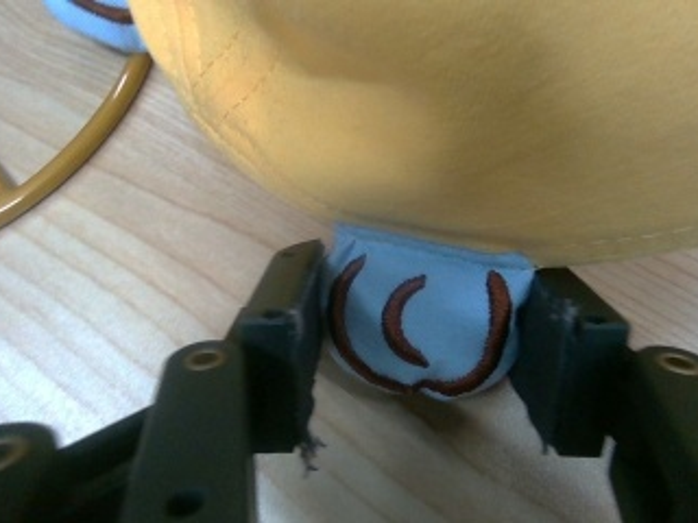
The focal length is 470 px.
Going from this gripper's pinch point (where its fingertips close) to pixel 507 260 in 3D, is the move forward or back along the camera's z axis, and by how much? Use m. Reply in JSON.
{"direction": "back", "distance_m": 0.034}

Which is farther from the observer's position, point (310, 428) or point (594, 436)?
point (310, 428)

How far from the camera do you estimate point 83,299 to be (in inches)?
4.54

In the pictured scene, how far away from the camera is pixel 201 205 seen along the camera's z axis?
0.12 m

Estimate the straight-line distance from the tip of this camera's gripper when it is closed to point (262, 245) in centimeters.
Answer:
3.7

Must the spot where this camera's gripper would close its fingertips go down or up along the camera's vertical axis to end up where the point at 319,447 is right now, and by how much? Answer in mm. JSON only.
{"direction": "down", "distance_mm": 32}

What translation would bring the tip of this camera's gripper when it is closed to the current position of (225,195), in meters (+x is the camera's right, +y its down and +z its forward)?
(-0.044, -0.026, 0.012)

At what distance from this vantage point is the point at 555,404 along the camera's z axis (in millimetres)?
73

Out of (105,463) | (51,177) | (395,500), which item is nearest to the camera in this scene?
(105,463)

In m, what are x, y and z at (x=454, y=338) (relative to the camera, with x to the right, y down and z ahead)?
(0.018, 0.013, 0.081)

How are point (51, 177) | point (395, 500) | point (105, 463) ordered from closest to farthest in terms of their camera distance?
point (105, 463) < point (395, 500) < point (51, 177)

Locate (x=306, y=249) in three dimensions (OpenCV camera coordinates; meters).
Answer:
(-0.008, -0.002, 0.092)

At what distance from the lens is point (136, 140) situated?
0.428ft

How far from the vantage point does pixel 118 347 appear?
0.11m

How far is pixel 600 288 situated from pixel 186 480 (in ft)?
0.33

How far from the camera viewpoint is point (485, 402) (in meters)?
0.10

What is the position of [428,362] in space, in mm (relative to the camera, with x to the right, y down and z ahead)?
(14, 18, 82)

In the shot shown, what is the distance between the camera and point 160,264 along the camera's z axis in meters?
0.12

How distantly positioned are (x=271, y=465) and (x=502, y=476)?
49mm

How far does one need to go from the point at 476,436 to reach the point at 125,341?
0.272 feet

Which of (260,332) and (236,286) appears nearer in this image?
(260,332)

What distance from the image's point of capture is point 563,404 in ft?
0.24

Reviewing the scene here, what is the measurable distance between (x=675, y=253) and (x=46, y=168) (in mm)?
161

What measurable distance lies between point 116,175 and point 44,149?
0.90 inches

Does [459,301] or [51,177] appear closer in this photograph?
[459,301]

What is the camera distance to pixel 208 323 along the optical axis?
11.2 centimetres

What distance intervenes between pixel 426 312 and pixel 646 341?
64 millimetres
